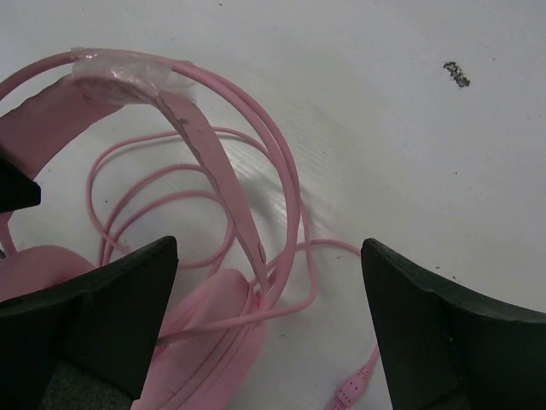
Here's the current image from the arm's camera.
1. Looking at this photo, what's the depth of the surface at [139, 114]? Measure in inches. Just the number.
13.0
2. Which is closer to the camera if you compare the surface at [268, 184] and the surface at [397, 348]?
surface at [397, 348]
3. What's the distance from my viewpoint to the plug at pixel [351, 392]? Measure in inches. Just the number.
10.2
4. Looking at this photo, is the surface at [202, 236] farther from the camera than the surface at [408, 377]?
Yes
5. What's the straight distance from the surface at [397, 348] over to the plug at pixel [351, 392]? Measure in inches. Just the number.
7.3
